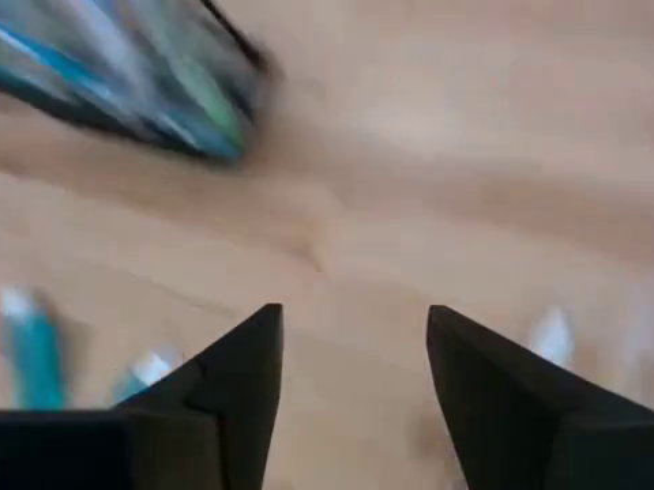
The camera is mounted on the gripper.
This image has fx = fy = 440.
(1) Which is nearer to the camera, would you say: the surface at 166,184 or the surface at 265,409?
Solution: the surface at 265,409
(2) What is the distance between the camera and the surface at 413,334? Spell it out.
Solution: twenty-five centimetres
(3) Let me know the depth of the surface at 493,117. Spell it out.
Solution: twenty-five centimetres
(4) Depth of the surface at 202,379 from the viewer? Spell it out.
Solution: seven centimetres
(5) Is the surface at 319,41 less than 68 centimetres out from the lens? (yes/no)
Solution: yes
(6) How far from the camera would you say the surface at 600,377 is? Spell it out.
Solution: twenty-three centimetres
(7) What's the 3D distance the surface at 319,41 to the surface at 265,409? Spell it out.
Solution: twenty-six centimetres
